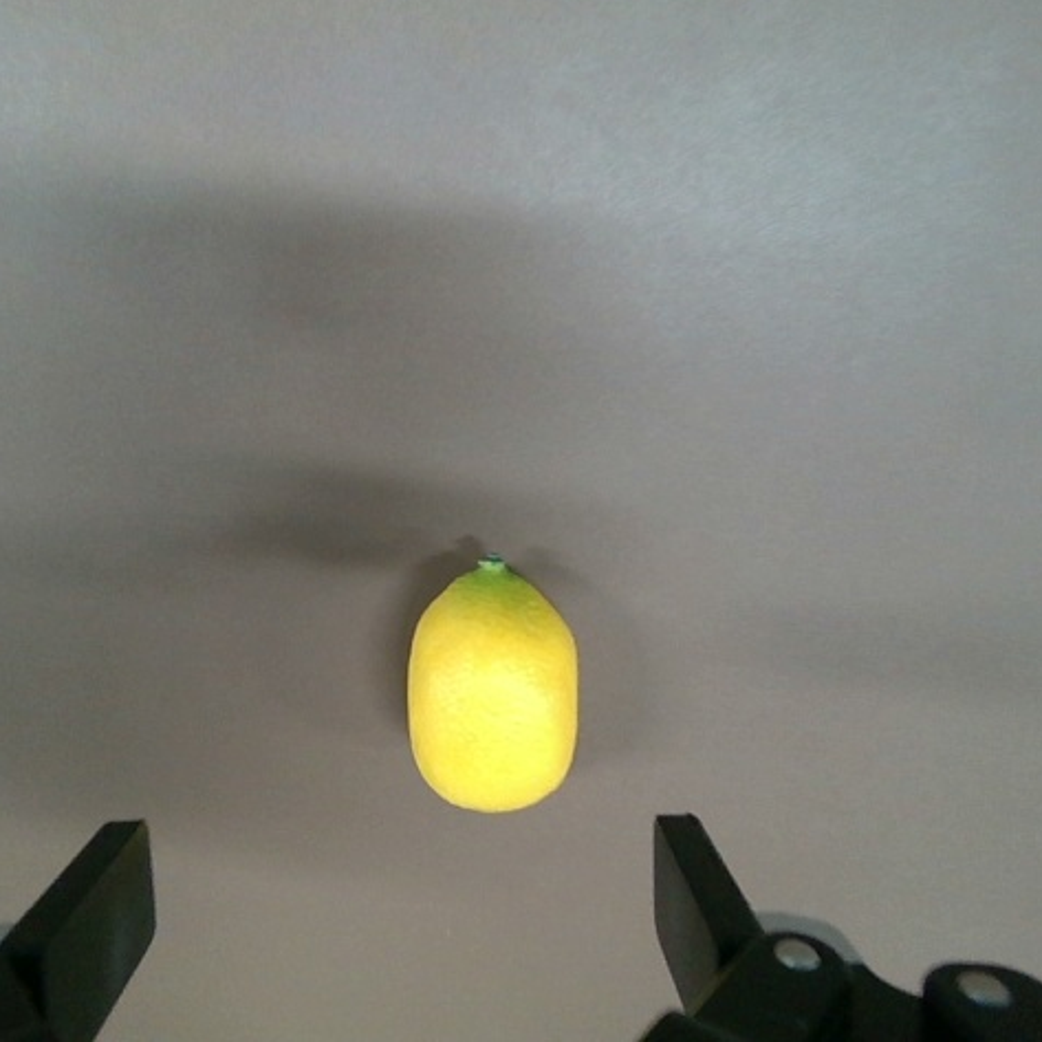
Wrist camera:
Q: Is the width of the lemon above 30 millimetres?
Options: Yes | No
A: Yes
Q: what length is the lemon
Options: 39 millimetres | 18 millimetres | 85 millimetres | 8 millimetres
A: 85 millimetres
